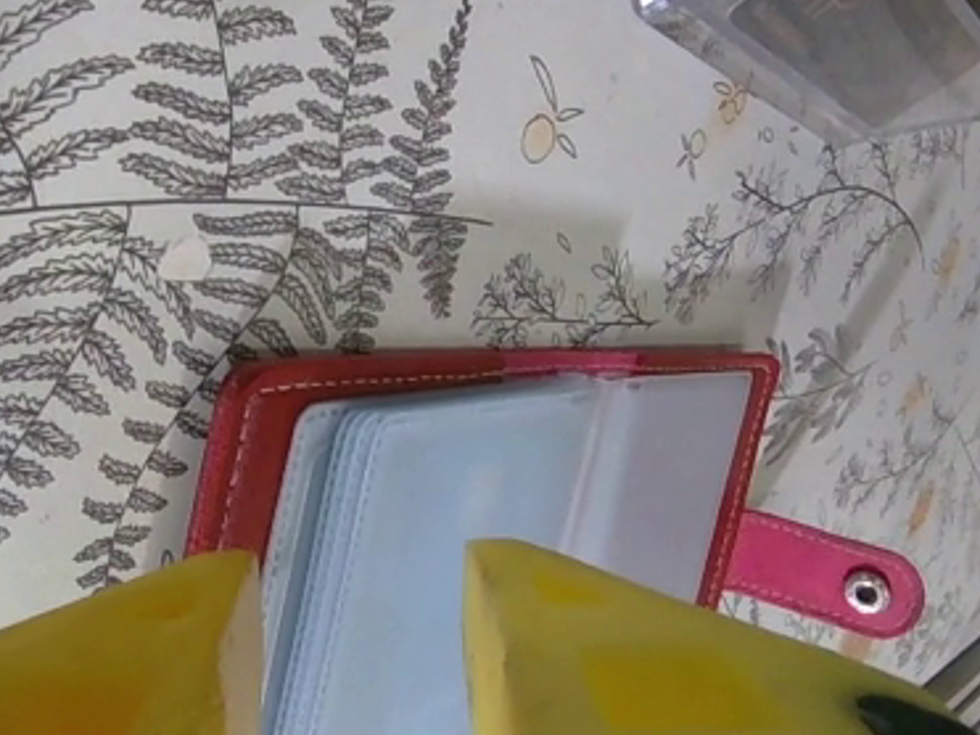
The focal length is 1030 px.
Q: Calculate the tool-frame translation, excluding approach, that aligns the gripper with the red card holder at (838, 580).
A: Right by 10.7 centimeters, down by 9.8 centimeters
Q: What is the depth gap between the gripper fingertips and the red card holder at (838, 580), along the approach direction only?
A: Around 9.9 centimeters
